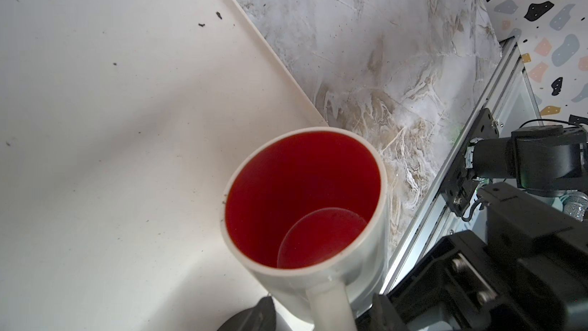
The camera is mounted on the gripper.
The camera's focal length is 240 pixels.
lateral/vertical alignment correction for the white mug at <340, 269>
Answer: 0.7 centimeters right; 1.4 centimeters up
